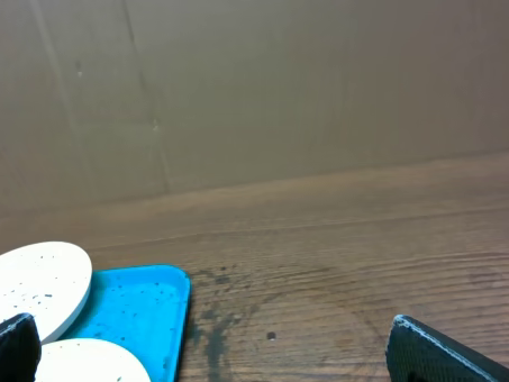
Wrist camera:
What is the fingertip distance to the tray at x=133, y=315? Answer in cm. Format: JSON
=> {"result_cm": 30}
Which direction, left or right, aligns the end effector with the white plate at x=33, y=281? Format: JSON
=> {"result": "left"}
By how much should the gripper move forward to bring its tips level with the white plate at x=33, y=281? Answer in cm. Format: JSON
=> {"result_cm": 28}
